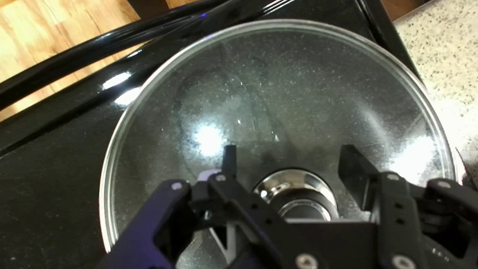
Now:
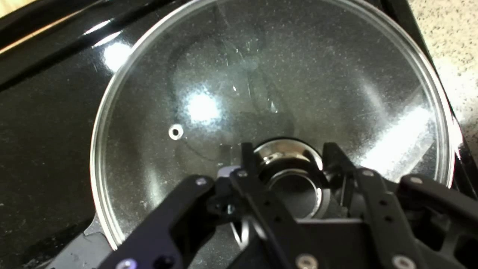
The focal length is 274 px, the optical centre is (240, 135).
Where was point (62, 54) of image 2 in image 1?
[80, 109]
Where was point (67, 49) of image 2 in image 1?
[85, 104]
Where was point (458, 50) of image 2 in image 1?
[459, 92]
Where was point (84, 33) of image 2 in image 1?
[103, 89]
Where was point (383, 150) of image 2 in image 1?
hidden
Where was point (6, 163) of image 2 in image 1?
[20, 216]
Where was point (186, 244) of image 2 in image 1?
on the gripper
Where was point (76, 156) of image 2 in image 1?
[90, 208]
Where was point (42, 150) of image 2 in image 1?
[57, 202]
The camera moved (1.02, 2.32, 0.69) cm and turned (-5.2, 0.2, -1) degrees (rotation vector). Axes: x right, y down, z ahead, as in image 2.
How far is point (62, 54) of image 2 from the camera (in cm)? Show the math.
Same point in image 1: (80, 109)
Lens distortion: small
Without the rotation = (80, 109) rotated by (5.2, -0.2, 1) degrees = (77, 81)
Shift in y = 81 − 54 = 27 px
Pixels from centre = 81 − 135 = -54 px
Depth = (focal length × move down − pixels from centre × move ahead) / shift = (274 × 2.32 − (-54) × 0.69) / 27 = (635.68 − (-37.26)) / 27 = 672.94 / 27 = 24.9 cm
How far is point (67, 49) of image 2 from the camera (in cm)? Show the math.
Same point in image 1: (85, 104)
Lens distortion: small
Without the rotation = (85, 104) rotated by (5.2, -0.2, 1) degrees = (82, 76)
Shift in y = 76 − 49 = 27 px
Pixels from centre = 76 − 135 = -59 px
Depth = (focal length × move down − pixels from centre × move ahead) / shift = (274 × 2.32 − (-59) × 0.69) / 27 = (635.68 − (-40.71)) / 27 = 676.39 / 27 = 25.1 cm
